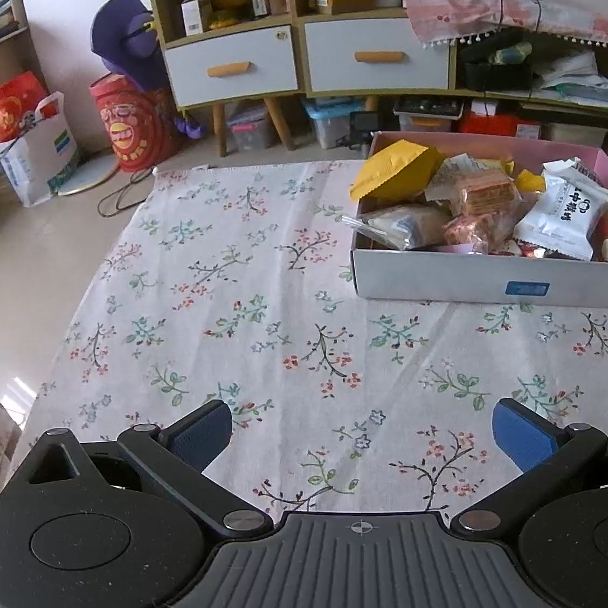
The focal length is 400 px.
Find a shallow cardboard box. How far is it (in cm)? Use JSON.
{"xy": [513, 284], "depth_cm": 26.7}
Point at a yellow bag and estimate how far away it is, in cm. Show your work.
Pixel: (394, 170)
Edge pixels: (369, 157), (422, 192)
Apparent size = √((422 − 369)² + (192 − 157)²) = 64 px
True size ≈ 5.0 cm
Distance from the camera = focal length × true size ÷ apparent size = 400 × 5.0 ÷ 64 = 31.2 cm
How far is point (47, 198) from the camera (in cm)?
116.3
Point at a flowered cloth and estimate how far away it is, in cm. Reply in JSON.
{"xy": [255, 312], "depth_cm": 30.1}
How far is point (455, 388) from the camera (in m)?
0.25
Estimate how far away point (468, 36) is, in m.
0.81
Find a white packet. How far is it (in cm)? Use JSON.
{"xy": [561, 213], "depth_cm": 27.1}
